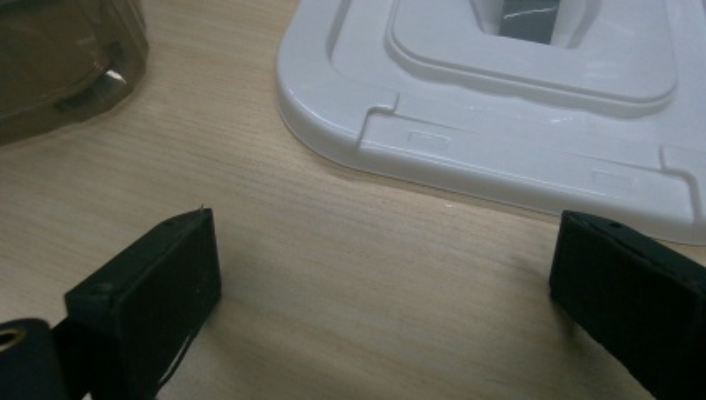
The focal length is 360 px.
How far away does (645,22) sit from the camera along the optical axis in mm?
130

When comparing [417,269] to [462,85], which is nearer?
[417,269]

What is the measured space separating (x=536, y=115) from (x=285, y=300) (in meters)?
0.098

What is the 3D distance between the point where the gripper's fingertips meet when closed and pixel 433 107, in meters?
0.039

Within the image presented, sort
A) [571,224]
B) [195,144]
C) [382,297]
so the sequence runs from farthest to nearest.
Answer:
[195,144], [382,297], [571,224]

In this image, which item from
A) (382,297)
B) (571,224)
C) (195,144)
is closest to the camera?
(571,224)

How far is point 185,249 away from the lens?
0.069m

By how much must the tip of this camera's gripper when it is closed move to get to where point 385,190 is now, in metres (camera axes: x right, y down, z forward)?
(0.001, -0.009, 0.000)

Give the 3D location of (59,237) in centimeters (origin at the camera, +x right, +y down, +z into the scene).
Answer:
(-8.6, 1.1, 10.5)

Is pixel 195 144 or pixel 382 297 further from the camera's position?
pixel 195 144

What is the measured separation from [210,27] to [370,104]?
0.085m

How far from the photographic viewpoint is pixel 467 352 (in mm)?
91

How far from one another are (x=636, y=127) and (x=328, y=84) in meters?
0.100

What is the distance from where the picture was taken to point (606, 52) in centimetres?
12.4

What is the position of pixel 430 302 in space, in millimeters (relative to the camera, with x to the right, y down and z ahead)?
(21, 27, 97)

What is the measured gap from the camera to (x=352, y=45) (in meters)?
0.132

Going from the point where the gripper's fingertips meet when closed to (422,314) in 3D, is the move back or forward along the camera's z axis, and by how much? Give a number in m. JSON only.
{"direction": "back", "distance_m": 0.017}

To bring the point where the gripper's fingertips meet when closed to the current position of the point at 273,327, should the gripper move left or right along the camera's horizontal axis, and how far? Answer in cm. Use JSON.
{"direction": "left", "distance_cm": 2.9}

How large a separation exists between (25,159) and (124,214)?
0.043 metres

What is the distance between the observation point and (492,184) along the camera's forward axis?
0.105m

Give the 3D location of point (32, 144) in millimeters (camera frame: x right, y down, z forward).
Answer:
(-108, -19, 121)

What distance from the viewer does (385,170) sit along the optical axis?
111 millimetres

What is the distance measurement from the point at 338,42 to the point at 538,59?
0.069m

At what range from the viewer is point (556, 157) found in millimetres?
105

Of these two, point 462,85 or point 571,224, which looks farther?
point 462,85

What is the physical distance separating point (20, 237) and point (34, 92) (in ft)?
0.160

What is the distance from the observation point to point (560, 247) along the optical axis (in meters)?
0.081
